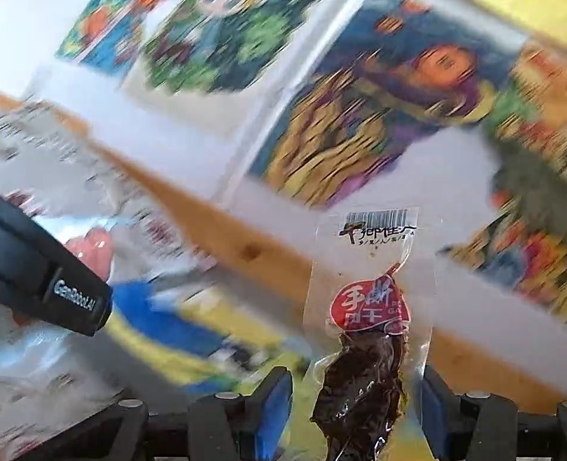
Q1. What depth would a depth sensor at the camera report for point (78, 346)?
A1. 33.1 cm

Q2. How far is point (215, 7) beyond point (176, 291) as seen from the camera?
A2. 22.5 cm

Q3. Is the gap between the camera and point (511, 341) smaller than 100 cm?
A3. yes

